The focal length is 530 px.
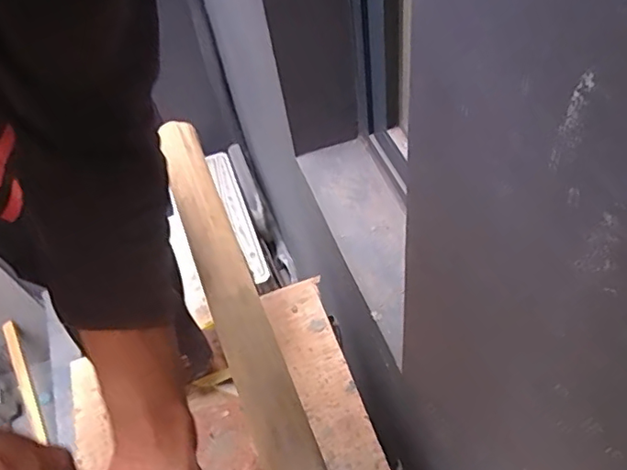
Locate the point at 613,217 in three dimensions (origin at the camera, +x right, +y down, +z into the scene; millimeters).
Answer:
(121, -7, 199)

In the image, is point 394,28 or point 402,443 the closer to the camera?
point 394,28

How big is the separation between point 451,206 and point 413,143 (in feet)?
0.191

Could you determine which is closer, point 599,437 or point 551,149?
point 551,149

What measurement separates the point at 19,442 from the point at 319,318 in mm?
594

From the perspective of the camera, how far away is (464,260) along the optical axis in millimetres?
367

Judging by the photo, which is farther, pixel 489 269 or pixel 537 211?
pixel 489 269

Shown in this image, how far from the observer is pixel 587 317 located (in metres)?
0.240

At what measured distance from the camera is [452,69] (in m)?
0.293

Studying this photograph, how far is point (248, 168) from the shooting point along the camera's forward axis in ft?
7.005

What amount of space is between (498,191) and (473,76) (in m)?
0.063

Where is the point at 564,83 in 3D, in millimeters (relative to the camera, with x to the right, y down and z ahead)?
(101, -60, 203)

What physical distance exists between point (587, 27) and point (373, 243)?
28.45 inches

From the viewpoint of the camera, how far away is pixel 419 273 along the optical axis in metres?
0.476

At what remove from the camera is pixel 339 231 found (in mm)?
928

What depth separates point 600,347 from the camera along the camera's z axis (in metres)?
0.237

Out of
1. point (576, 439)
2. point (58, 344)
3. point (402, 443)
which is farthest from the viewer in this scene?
point (58, 344)

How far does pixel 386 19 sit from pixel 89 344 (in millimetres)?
599

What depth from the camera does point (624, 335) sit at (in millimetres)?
216

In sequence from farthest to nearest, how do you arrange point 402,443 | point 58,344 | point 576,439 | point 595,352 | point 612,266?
point 58,344 → point 402,443 → point 576,439 → point 595,352 → point 612,266

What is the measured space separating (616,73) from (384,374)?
30.45 inches

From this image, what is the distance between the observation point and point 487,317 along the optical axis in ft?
1.182

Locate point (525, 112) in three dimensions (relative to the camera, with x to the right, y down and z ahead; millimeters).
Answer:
(98, -56, 235)
